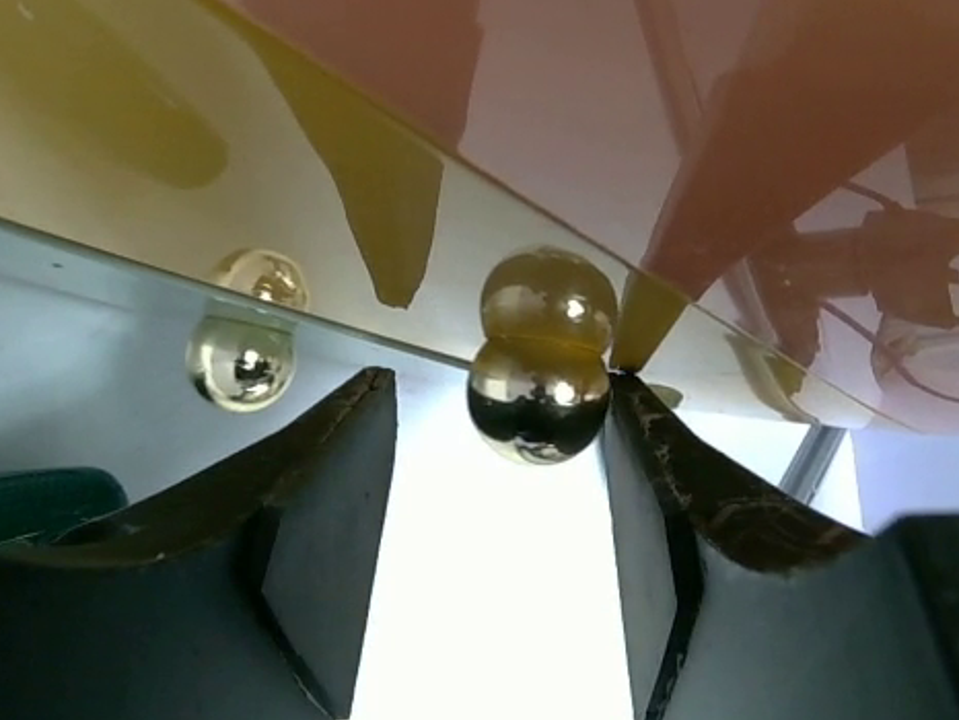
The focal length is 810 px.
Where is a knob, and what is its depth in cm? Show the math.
Pixel: (540, 391)
Endpoints: (468, 402), (608, 402)
Span in pixels = 608 − 468 = 140 px
Actual span ≈ 2.3 cm
Depth = focal length × actual span / span in pixels = 810 × 2.3 / 140 = 13.3 cm
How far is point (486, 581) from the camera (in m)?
0.34
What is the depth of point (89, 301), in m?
0.20
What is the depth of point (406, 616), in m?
0.30
